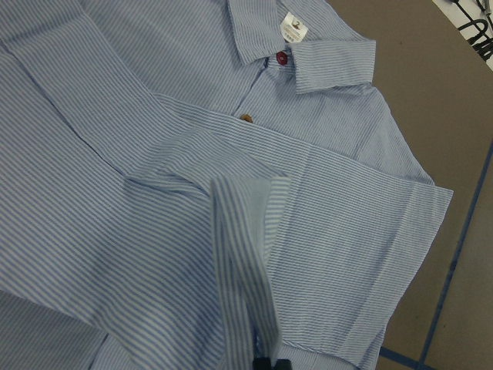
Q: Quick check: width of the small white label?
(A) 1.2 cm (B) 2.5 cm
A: (B) 2.5 cm
